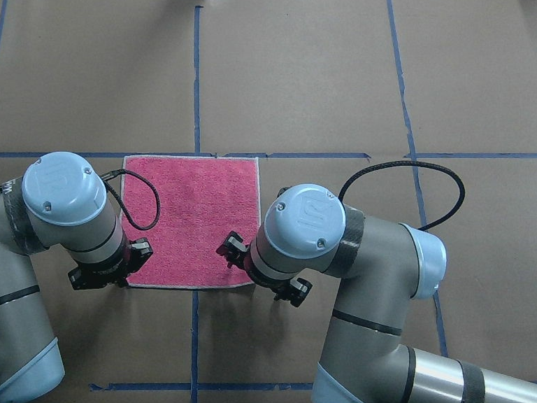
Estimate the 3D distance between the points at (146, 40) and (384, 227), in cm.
66.7
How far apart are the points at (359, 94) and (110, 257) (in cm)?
59.5
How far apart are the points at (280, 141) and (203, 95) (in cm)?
17.3
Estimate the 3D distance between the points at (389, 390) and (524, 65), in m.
0.81
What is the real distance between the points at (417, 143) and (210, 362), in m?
0.55
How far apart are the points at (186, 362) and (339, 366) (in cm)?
31.6
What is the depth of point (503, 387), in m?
0.49
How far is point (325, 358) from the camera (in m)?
0.53
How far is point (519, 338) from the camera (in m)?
0.79
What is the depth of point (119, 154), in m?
0.90
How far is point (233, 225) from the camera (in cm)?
84.7
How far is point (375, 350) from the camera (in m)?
0.50
